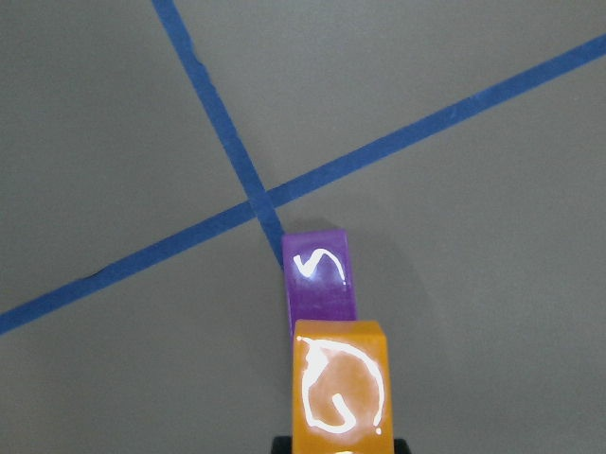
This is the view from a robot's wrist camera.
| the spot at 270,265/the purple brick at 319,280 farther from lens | the spot at 270,265 |
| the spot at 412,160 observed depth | 8.9 inches |
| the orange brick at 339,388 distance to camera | 5.6 inches |
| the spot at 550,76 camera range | 8.8 inches |
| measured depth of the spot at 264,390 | 9.1 inches |
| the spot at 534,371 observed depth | 9.0 inches |
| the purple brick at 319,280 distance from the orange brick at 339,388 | 2.5 inches |
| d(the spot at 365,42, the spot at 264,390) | 7.4 inches |
